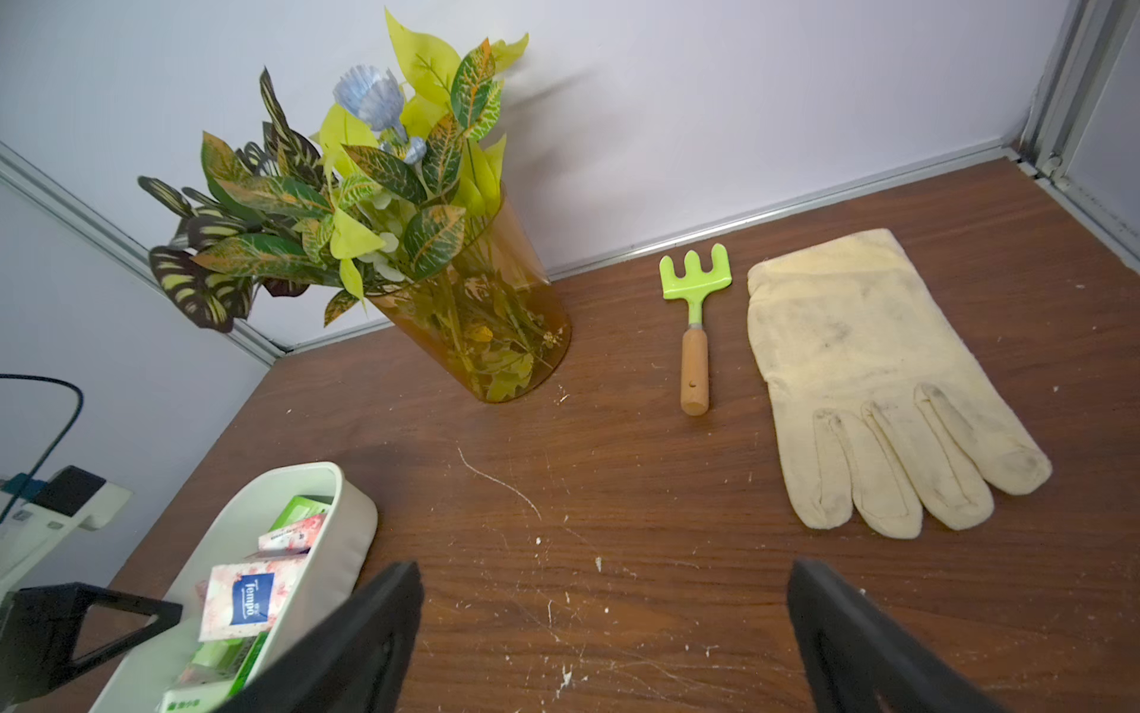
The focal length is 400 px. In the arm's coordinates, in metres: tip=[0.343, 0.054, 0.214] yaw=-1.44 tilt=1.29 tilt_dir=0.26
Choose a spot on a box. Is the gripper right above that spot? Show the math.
Box: at (351, 526)
Where the gripper would land: (737, 710)
Error right in the picture ≈ -0.308 m
Error up in the picture ≈ 0.129 m
Picture right, in the arm's axes = (cos(yaw), sin(yaw)) = (cos(-1.44), sin(-1.44)) = (0.130, -0.991)
Picture up, in the arm's axes = (-sin(yaw), cos(yaw)) = (0.991, 0.130)
Move = error right × picture right + error up × picture up = -0.308 × (0.130, -0.991) + 0.129 × (0.991, 0.130) = (0.088, 0.322) m
New position = tip + move = (0.343, 0.054) + (0.088, 0.322) = (0.431, 0.376) m
Distance to move = √(0.088² + 0.322²) = 0.334 m
Lined up (within 0.02 m)? 0.334 ≥ 0.02, so no
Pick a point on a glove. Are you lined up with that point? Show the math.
Glove: at (863, 369)
Where the gripper would land: (737, 710)
Error right in the picture ≈ 0.140 m
Error up in the picture ≈ 0.177 m
Picture right, in the arm's axes = (cos(yaw), sin(yaw)) = (cos(-1.44), sin(-1.44)) = (0.130, -0.991)
Picture up, in the arm's axes = (-sin(yaw), cos(yaw)) = (0.991, 0.130)
Move = error right × picture right + error up × picture up = 0.140 × (0.130, -0.991) + 0.177 × (0.991, 0.130) = (0.194, -0.116) m
New position = tip + move = (0.343, 0.054) + (0.194, -0.116) = (0.537, -0.062) m
Distance to move = √(0.194² + (-0.116)²) = 0.226 m
Lined up (within 0.02 m)? 0.226 ≥ 0.02, so no
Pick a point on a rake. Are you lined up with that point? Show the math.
Rake: at (693, 320)
Where the gripper would land: (737, 710)
Error right in the picture ≈ 0.033 m, after correcting for the viewing angle (in raw pixels, the point is left of the landing spot)
Error up in the picture ≈ 0.278 m
Picture right, in the arm's axes = (cos(yaw), sin(yaw)) = (cos(-1.44), sin(-1.44)) = (0.130, -0.991)
Picture up, in the arm's axes = (-sin(yaw), cos(yaw)) = (0.991, 0.130)
Move = error right × picture right + error up × picture up = 0.033 × (0.130, -0.991) + 0.278 × (0.991, 0.130) = (0.280, 0.003) m
New position = tip + move = (0.343, 0.054) + (0.280, 0.003) = (0.623, 0.057) m
Distance to move = √(0.280² + 0.003²) = 0.280 m
Lined up (within 0.02 m)? 0.280 ≥ 0.02, so no
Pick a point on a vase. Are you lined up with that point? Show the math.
Vase: at (493, 325)
Where the gripper would land: (737, 710)
Error right in the picture ≈ -0.150 m
Error up in the picture ≈ 0.271 m
Picture right, in the arm's axes = (cos(yaw), sin(yaw)) = (cos(-1.44), sin(-1.44)) = (0.130, -0.991)
Picture up, in the arm's axes = (-sin(yaw), cos(yaw)) = (0.991, 0.130)
Move = error right × picture right + error up × picture up = -0.150 × (0.130, -0.991) + 0.271 × (0.991, 0.130) = (0.249, 0.184) m
New position = tip + move = (0.343, 0.054) + (0.249, 0.184) = (0.592, 0.238) m
Distance to move = √(0.249² + 0.184²) = 0.310 m
Lined up (within 0.02 m)? 0.310 ≥ 0.02, so no
